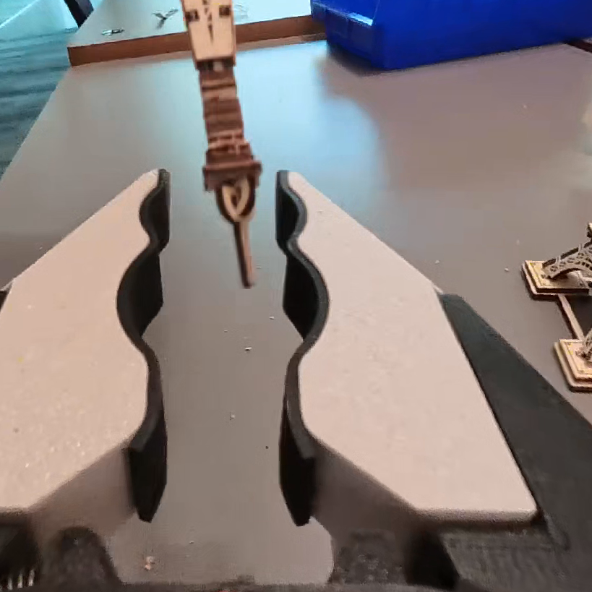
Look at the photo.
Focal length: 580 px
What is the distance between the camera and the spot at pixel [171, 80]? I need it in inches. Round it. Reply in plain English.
In camera coordinates, the spot at pixel [171, 80] has a depth of 26 inches.
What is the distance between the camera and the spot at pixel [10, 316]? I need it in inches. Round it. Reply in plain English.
In camera coordinates, the spot at pixel [10, 316] has a depth of 3 inches.
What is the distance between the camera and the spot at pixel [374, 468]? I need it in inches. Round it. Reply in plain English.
In camera coordinates, the spot at pixel [374, 468] has a depth of 3 inches.
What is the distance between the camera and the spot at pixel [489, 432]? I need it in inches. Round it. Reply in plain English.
In camera coordinates, the spot at pixel [489, 432] has a depth of 3 inches.
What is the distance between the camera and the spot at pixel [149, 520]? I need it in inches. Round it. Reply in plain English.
In camera coordinates, the spot at pixel [149, 520] has a depth of 8 inches.
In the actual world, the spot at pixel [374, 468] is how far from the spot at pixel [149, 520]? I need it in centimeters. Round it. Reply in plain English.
The 3D distance between the spot at pixel [374, 468] and the spot at pixel [149, 520] comes to 15 centimeters.
